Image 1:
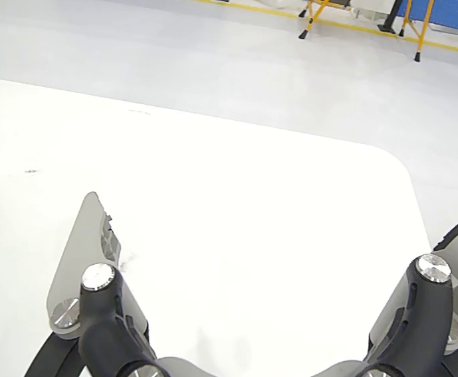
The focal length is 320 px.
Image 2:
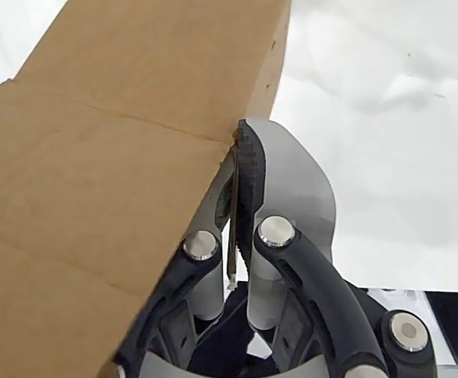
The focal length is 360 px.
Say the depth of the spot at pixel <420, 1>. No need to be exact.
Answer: 0.2 meters
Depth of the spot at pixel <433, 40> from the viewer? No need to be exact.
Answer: 0.2 meters
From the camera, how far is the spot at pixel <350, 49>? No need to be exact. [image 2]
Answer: 0.2 meters
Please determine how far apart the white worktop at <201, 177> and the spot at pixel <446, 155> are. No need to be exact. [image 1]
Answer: 1.6 meters
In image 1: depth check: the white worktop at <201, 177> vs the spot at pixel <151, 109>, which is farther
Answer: the spot at pixel <151, 109>
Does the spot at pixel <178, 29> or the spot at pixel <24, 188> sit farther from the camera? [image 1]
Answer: the spot at pixel <178, 29>
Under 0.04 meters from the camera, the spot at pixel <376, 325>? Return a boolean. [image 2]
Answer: false
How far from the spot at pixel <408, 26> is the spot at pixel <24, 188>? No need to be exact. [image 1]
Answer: 3.1 meters
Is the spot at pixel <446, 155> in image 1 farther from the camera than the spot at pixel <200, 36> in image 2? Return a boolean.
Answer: true
